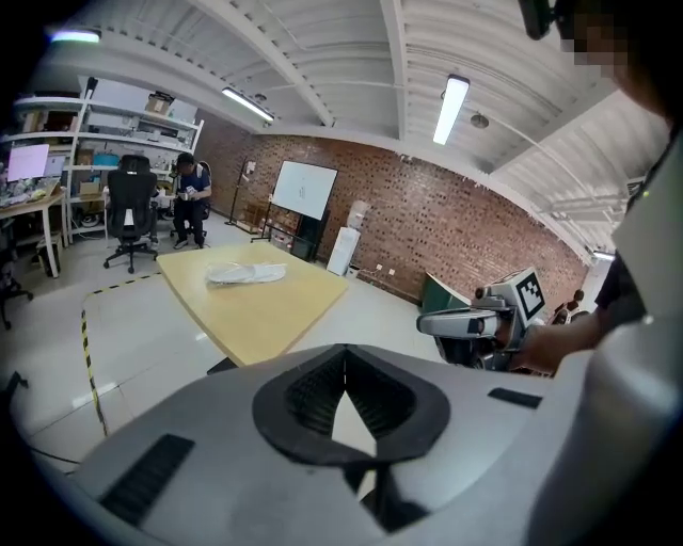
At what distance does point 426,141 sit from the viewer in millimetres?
2199

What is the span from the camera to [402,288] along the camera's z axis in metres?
2.90

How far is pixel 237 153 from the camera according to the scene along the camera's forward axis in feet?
11.39

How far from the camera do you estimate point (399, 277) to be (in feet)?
9.45

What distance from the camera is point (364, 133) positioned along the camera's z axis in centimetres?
248.4

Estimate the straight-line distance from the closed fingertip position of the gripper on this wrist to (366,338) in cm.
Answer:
175.0

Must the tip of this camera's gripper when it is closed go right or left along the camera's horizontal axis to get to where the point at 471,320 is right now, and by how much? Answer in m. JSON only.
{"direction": "right", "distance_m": 0.149}

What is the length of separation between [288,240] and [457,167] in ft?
10.90

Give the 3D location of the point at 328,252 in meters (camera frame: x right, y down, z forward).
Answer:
(-0.293, -0.301, 3.216)

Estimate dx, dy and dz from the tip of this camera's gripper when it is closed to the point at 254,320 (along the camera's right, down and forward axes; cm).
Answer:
(-23.9, 8.7, 27.1)

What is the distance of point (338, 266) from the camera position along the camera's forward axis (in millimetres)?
2905

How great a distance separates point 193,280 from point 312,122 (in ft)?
12.92

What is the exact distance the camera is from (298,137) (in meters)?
2.92

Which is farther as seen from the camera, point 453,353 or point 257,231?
point 257,231

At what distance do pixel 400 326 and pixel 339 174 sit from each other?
9.279ft

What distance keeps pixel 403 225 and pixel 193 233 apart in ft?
10.95

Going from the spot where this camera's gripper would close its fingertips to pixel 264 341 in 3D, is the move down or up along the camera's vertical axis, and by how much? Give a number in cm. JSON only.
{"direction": "down", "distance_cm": 12.1}

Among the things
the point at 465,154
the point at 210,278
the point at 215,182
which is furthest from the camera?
the point at 215,182

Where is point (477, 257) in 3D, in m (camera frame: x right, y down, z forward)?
(2.379, -0.169, 2.367)

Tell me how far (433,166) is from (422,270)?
1839mm

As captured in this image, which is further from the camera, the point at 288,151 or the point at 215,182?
the point at 215,182

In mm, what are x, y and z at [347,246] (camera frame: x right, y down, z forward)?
(80, -354, 2789)

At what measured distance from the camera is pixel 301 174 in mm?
2585

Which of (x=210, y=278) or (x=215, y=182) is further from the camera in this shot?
(x=215, y=182)

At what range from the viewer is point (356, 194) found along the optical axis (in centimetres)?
281.2

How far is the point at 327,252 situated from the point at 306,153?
2.16m

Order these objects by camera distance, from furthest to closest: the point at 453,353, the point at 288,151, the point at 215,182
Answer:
the point at 215,182, the point at 288,151, the point at 453,353
